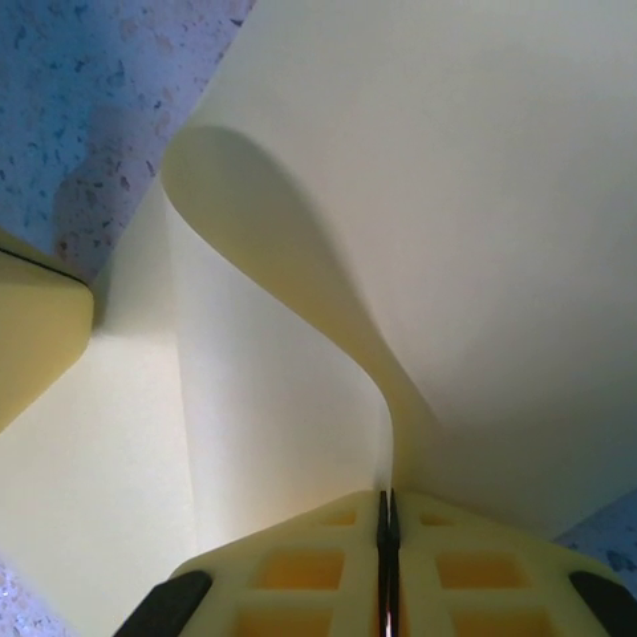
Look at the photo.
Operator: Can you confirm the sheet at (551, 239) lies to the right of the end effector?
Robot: Yes
